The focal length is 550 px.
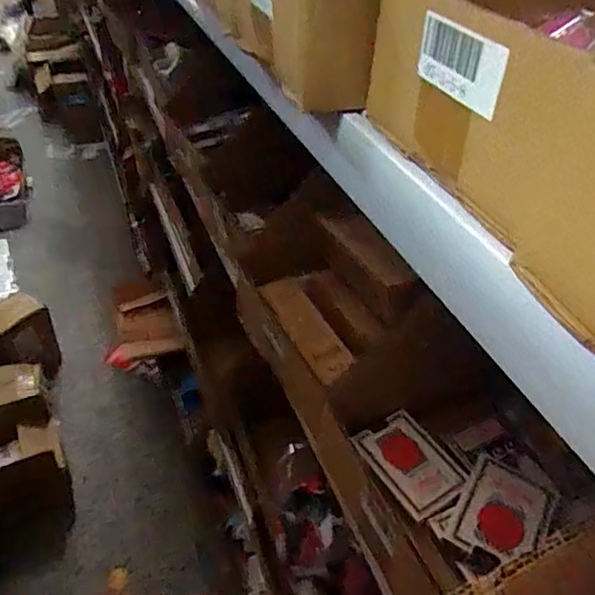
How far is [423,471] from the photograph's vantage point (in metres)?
0.458

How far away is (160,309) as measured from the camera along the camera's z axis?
1.617 meters

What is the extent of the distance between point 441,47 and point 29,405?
1.572 metres

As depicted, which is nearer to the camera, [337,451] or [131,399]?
[337,451]

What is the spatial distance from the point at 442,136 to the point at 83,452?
5.307ft

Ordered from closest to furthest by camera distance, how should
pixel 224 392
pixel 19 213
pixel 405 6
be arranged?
1. pixel 405 6
2. pixel 224 392
3. pixel 19 213

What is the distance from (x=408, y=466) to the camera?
0.464m

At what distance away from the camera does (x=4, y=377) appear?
1578mm

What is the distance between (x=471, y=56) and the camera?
23.9 centimetres

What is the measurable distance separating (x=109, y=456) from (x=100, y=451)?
33 millimetres

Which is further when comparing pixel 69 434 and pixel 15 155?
pixel 15 155

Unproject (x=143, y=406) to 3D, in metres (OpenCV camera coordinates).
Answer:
(-0.479, 0.339, 1.712)

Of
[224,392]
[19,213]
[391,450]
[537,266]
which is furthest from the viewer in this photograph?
[19,213]

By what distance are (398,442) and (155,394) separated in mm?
1383

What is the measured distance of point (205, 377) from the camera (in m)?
1.552

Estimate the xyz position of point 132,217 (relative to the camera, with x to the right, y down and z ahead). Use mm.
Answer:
(-533, -260, 1788)

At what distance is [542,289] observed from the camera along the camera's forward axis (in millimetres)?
219

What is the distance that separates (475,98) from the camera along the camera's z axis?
24.3 cm

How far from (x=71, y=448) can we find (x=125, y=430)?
160 mm

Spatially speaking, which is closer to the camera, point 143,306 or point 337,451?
point 337,451

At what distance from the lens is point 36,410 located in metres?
1.537

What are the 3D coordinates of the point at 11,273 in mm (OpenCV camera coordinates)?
(-1081, -91, 2085)

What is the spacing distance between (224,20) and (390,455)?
0.521 meters
